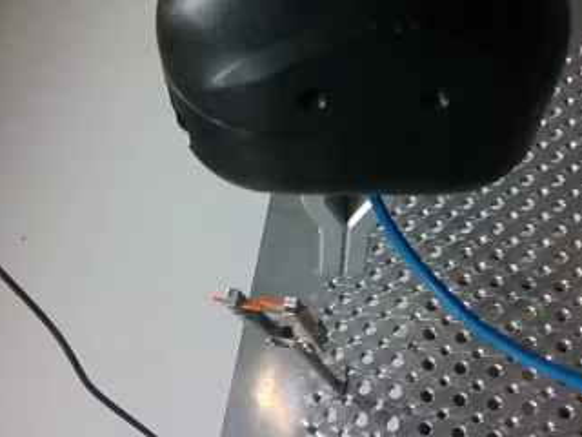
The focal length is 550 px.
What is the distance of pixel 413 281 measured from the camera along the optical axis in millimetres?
381

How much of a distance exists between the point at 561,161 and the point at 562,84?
7.0 cm

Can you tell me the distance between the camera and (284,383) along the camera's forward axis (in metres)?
0.37

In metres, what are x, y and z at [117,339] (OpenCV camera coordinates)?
(-0.355, 0.248, 1.133)

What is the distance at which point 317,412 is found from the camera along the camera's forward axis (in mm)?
357

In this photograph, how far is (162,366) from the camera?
3.513 ft

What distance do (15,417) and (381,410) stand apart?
3.433ft

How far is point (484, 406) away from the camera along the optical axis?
333 millimetres

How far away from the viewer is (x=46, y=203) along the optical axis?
136.7cm

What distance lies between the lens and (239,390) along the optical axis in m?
0.38

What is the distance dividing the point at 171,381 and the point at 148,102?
74.0cm

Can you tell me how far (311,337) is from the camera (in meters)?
0.25

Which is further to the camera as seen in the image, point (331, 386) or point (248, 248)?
point (248, 248)

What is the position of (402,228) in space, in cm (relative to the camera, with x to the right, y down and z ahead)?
(8.2, 0.7, 40.3)

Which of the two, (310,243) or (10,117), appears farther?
(10,117)

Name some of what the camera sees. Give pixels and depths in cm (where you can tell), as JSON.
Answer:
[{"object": "cable", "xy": [482, 330]}, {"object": "clip", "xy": [271, 306], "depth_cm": 22.6}]

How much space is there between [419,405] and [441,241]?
0.376 feet

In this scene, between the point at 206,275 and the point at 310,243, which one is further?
the point at 206,275
